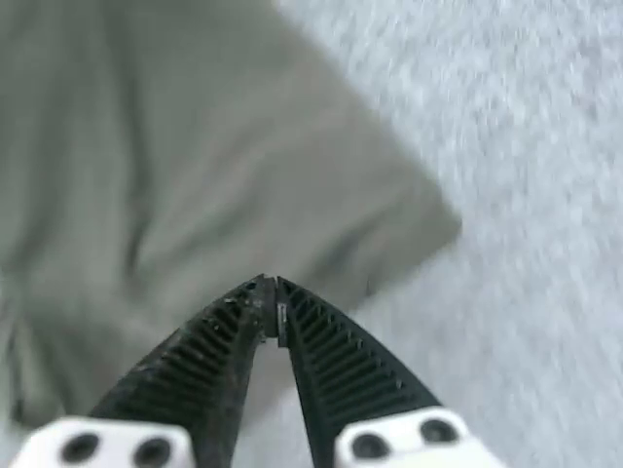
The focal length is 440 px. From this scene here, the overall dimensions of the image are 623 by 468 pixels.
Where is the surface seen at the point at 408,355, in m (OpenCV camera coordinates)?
(0.059, 0.073, 0.253)

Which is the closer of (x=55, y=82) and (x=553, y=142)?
(x=55, y=82)

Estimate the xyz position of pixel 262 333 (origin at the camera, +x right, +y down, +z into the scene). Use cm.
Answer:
(-1.2, 2.9, 12.3)

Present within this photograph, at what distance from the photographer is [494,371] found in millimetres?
270

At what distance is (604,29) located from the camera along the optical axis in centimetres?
23.4

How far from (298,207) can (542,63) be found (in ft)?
0.483

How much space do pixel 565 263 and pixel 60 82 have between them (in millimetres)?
280

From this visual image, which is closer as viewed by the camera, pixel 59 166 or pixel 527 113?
pixel 59 166

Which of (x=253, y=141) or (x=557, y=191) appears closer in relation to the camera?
(x=253, y=141)

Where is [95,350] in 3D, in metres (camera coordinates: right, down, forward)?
(-0.100, 0.059, 0.212)

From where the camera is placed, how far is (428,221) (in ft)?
0.775

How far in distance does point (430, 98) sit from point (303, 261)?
0.338 feet

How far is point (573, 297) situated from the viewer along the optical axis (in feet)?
0.890

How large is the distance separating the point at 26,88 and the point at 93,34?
0.115 ft

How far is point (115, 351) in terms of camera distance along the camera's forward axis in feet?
0.702

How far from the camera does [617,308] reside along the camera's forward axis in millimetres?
282

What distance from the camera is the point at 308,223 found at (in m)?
0.220

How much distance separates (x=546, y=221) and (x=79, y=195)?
0.244 m

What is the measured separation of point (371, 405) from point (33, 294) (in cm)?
17.6

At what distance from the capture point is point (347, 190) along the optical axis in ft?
0.727

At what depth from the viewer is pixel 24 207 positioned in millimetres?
190
